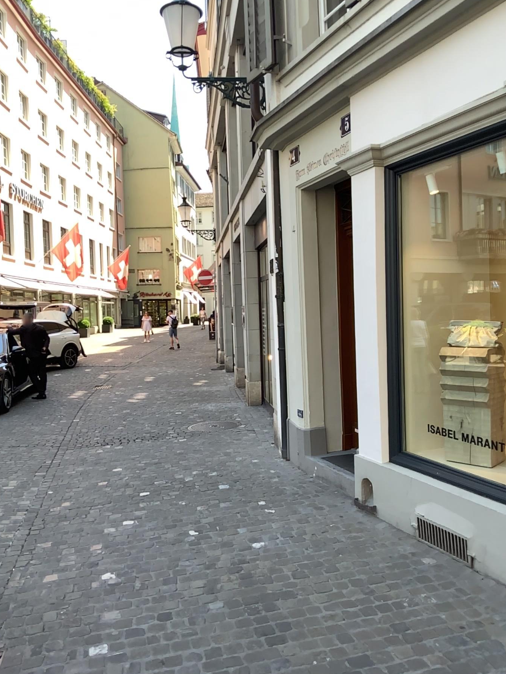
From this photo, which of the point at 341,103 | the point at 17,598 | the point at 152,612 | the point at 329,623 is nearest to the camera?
the point at 329,623

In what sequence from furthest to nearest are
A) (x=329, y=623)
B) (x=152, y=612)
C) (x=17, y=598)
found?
1. (x=17, y=598)
2. (x=152, y=612)
3. (x=329, y=623)

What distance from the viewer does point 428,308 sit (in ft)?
14.2

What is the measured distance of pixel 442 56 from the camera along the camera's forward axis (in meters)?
3.61

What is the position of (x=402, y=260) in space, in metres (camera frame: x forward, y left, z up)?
(4.44, -1.12, 0.57)

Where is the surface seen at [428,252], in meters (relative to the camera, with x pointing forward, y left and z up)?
(4.36, -1.28, 0.62)

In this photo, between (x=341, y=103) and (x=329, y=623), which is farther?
(x=341, y=103)

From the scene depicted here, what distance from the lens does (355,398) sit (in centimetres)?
486

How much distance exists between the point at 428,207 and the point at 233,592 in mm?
2949

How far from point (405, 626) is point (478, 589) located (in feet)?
1.82

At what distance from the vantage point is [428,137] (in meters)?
3.77

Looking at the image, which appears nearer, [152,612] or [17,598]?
[152,612]

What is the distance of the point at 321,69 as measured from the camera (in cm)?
452

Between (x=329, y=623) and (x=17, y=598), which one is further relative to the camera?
(x=17, y=598)

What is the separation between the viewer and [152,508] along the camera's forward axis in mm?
4947

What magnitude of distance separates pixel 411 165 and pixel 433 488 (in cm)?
228

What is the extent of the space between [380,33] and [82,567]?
399cm

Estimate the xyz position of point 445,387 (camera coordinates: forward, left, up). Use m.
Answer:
(4.22, -1.36, -0.36)

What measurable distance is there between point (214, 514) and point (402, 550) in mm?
1549

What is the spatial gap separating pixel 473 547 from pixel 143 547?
2150mm

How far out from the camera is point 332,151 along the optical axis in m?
4.87

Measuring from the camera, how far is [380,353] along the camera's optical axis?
4.49 m

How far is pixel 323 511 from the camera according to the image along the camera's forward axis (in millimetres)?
4616
